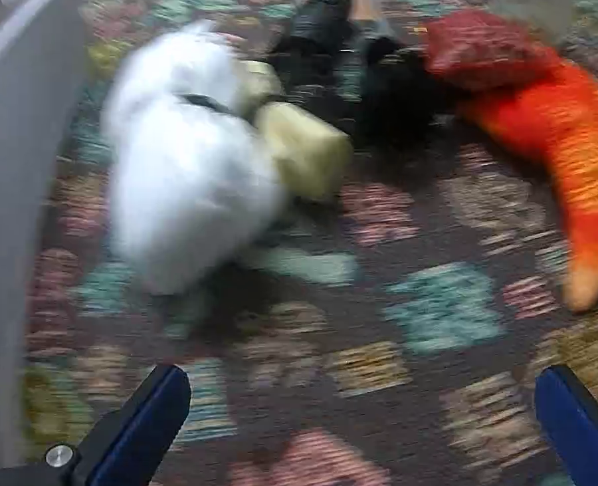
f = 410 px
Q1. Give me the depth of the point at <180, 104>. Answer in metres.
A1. 0.170

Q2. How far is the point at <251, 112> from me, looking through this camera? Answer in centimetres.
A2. 21.2

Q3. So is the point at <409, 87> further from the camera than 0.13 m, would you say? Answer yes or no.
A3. Yes.

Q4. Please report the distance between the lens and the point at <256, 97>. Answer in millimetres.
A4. 216

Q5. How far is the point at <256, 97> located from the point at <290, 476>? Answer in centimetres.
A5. 18.6

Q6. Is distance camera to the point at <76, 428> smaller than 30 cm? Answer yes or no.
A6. Yes.

